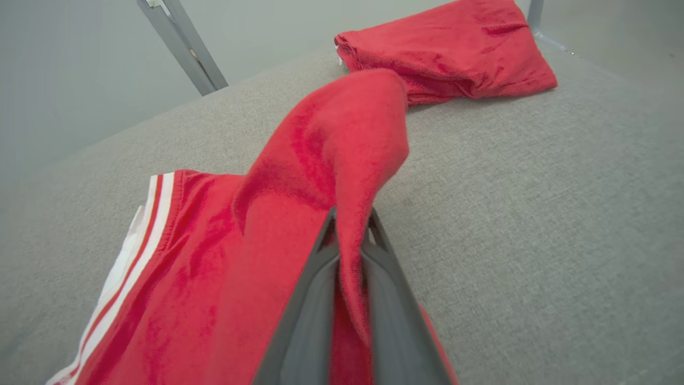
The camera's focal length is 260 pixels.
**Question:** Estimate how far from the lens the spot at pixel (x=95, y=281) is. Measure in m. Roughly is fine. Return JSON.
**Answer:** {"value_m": 0.19}

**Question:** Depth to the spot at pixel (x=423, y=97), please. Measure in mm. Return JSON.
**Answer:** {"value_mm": 228}

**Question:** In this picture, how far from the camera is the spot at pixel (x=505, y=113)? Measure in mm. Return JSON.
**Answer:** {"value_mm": 212}

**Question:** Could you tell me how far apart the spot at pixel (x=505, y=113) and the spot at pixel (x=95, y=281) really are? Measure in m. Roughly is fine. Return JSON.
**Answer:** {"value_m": 0.35}

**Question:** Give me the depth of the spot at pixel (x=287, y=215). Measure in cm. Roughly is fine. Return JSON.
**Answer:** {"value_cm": 11}

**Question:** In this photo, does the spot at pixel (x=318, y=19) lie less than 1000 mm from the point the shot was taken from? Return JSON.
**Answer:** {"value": true}

